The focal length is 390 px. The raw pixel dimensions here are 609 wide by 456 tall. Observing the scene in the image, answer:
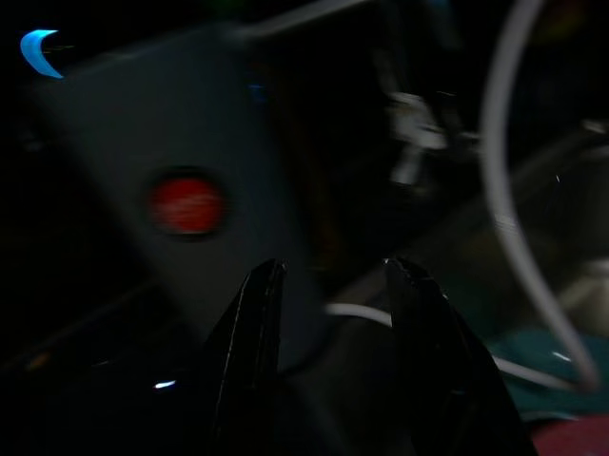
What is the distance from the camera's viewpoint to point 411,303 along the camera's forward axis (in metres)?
0.09

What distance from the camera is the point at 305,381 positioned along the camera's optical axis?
0.33m

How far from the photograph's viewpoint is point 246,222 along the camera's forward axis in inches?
9.59

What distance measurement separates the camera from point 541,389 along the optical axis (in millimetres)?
391

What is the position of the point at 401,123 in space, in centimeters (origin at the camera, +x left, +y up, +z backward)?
(-10.8, 12.2, -45.3)

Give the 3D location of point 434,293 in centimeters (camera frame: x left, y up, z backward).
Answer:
(-2.8, -1.5, -8.5)

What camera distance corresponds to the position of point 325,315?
0.34 m

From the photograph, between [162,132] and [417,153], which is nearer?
[162,132]

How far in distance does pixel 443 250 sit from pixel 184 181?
299mm

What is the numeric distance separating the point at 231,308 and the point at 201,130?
0.15 m

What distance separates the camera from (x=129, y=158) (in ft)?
0.69

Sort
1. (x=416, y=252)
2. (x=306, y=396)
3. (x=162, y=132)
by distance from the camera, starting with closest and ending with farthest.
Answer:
(x=162, y=132)
(x=306, y=396)
(x=416, y=252)

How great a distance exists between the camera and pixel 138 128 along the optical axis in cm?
20.4

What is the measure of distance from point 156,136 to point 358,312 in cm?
24.8

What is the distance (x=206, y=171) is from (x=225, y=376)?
0.17 meters

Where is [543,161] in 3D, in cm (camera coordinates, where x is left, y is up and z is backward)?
(-30.2, 8.4, -49.5)

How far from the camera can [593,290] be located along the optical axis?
528mm

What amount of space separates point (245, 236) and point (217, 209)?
26 mm

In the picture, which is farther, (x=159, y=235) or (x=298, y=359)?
(x=298, y=359)

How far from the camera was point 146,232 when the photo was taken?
0.24 meters

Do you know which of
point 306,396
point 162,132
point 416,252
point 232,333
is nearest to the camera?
point 232,333

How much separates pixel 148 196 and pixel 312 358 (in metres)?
0.21

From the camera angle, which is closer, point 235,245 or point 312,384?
point 235,245
